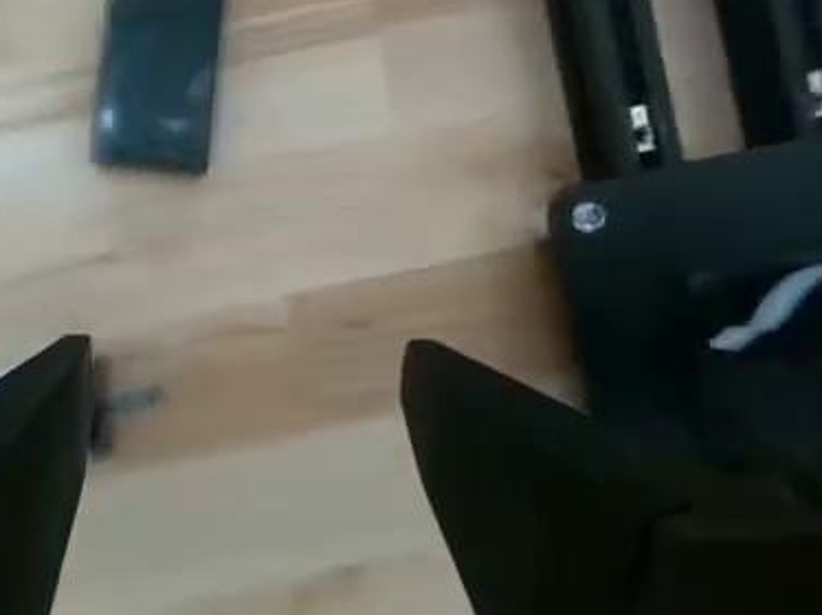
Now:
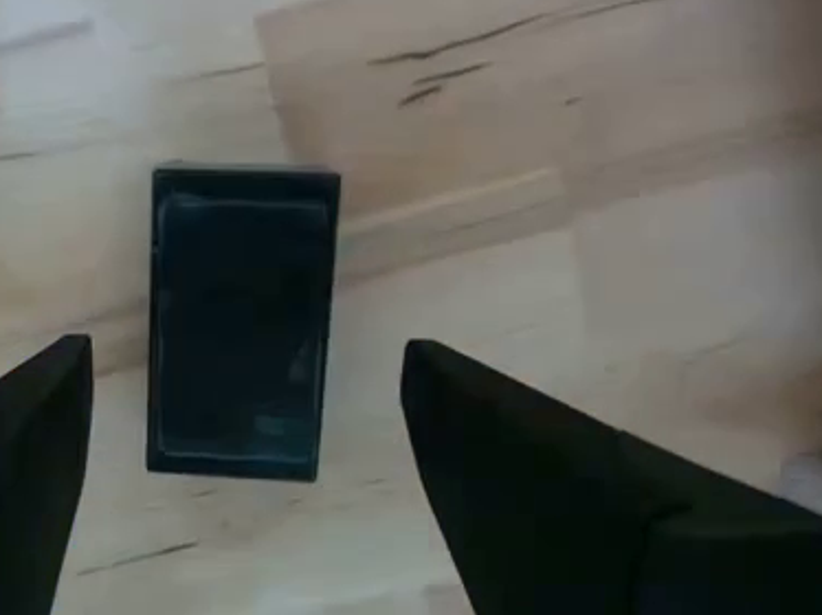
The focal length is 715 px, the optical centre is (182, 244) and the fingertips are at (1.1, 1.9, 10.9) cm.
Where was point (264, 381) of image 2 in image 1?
[170, 95]
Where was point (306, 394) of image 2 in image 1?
[199, 105]
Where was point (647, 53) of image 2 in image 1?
out of view
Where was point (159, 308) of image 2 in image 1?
[112, 39]
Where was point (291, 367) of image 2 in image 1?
[191, 85]
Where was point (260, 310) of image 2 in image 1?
[172, 44]
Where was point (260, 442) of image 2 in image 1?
[164, 139]
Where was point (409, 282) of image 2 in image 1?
[276, 64]
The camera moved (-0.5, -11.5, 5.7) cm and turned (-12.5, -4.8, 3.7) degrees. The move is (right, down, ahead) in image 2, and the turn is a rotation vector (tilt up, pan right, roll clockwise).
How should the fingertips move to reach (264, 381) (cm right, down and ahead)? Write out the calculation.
In image 1: (170, 95)
Lens distortion: small
Without the rotation = (170, 95) rotated by (12.5, 4.8, -3.7) degrees = (216, -80)
Parallax in y = -80 - 381 = -461 px
Pixels from centre = -80 - 244 = -324 px
Depth = (focal length × move down - pixels from centre × move ahead) / parallax = (715 × (-11.5) - (-324) × 5.7) / (-461) = (-8222.5 - (-1846.8)) / (-461) = -6375.7 / (-461) = 13.8 cm
Right of the camera = (x - centre x) × depth / focal length = (264 - 182) × 13.8 / 715 = 1.6 cm
Down from the camera = (y - centre y) × depth / focal length = (381 - 244) × 13.8 / 715 = 2.6 cm
From the fingertips = (right, down, depth) - fingertips = (1.6, 2.6, 13.8) - (1.1, 1.9, 10.9) = (0.5, 0.7, 2.9) cm
Is that point where the fingertips would close? no
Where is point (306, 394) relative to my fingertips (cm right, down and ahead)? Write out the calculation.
In image 1: (199, 105)
Lens distortion: small
Without the rotation = (199, 105) rotated by (12.5, 4.8, -3.7) degrees = (248, -71)
Parallax in y = -71 - 394 = -465 px
Pixels from centre = -71 - 244 = -315 px
Depth = (focal length × move down - pixels from centre × move ahead) / parallax = (715 × (-11.5) - (-315) × 5.7) / (-465) = (-8222.5 - (-1795.5)) / (-465) = -6427 / (-465) = 13.8 cm
Right of the camera = (x - centre x) × depth / focal length = (306 - 182) × 13.8 / 715 = 2.4 cm
Down from the camera = (y - centre y) × depth / focal length = (394 - 244) × 13.8 / 715 = 2.9 cm
From the fingertips = (right, down, depth) - fingertips = (2.4, 2.9, 13.8) - (1.1, 1.9, 10.9) = (1.3, 1.0, 2.9) cm
Is that point where the fingertips would close? no
